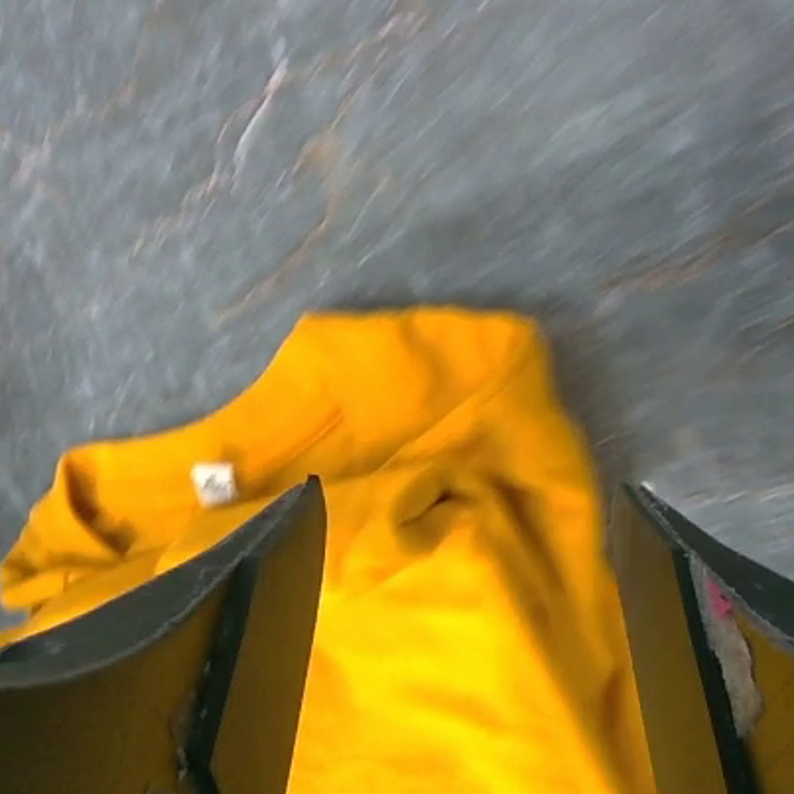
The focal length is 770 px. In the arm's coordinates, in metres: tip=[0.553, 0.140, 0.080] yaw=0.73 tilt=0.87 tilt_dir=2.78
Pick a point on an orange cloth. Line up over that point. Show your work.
Orange cloth: pixel (471, 733)
Going straight down, the gripper lands at: (555, 462)
Offset right in the image ≈ -0.016 m
Offset up in the image ≈ -0.067 m
Image right, in the arm's axes = (cos(yaw), sin(yaw)) = (cos(0.73), sin(0.73)) = (0.745, 0.667)
Image up, in the arm's axes = (-sin(yaw), cos(yaw)) = (-0.667, 0.745)
Move = offset right × image right + offset up × image up = -0.016 × (0.745, 0.667) + (-0.067) × (-0.667, 0.745) = (0.033, -0.061) m
New position = tip + move = (0.553, 0.140) + (0.033, -0.061) = (0.586, 0.079) m
Distance to move = √(0.033² + (-0.061)²) = 0.069 m
Lined up before moving (within 0.02 m)? 0.069 ≥ 0.02, so no
